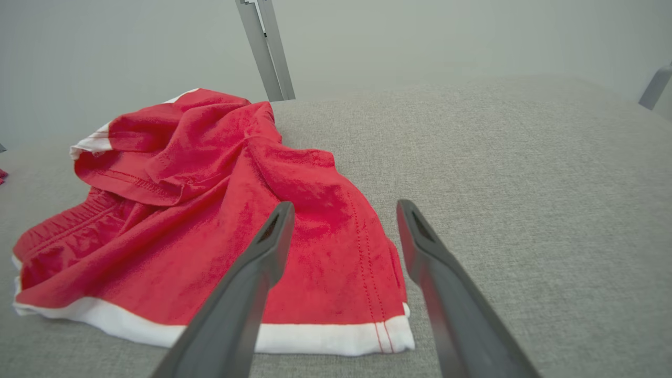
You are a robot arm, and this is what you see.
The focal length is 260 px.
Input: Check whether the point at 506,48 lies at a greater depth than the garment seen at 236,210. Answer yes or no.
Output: Yes
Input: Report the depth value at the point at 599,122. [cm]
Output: 24.5 centimetres
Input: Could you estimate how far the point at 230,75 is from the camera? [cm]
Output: 65.4 centimetres
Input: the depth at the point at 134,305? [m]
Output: 0.151 metres
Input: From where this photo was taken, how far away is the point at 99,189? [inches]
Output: 7.8 inches
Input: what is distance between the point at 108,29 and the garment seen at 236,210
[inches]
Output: 29.1 inches
